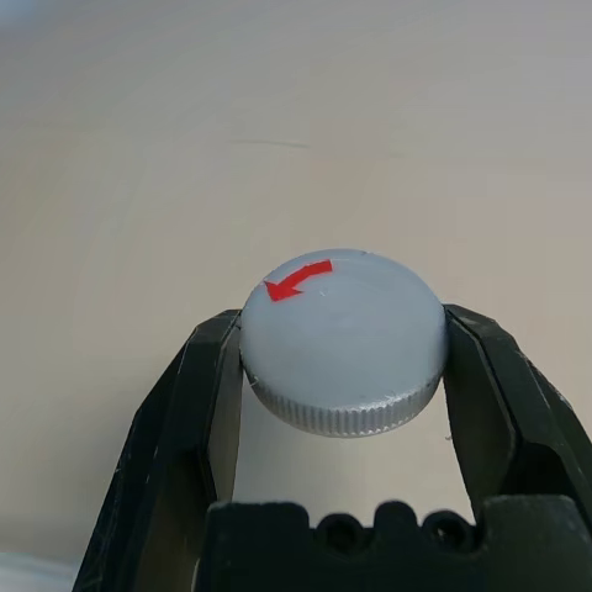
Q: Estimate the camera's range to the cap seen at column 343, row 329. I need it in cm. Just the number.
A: 11.7
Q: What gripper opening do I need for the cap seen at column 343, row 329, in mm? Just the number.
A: 49
